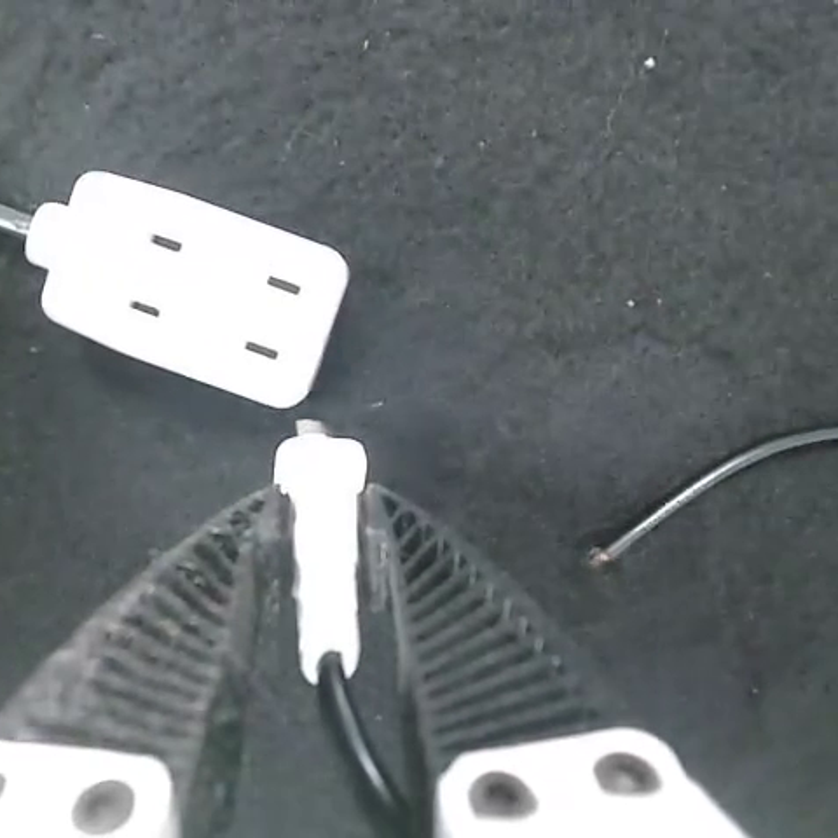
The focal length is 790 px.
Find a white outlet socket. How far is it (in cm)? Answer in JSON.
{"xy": [191, 313], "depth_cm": 13.9}
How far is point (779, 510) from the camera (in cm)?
16.3
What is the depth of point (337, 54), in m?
0.150
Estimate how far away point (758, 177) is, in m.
0.155
